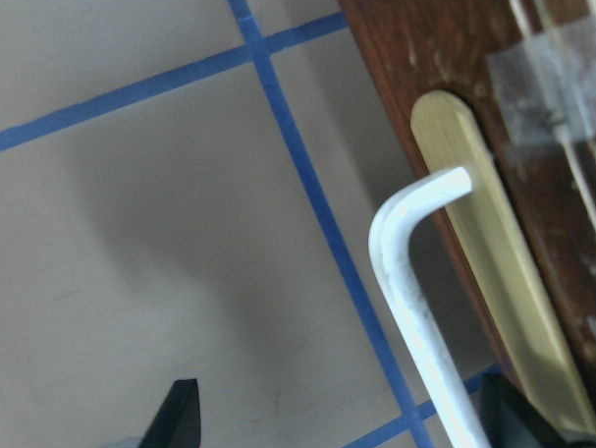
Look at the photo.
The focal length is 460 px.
Locate the white handle with one point. If it isn't there, say 'can't see it'.
(405, 281)
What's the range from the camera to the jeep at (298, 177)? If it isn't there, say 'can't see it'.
can't see it
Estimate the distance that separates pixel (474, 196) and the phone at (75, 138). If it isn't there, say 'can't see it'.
can't see it
Checking: how far is pixel (412, 109) from my camera right now?
Somewhere near 14.9 cm.
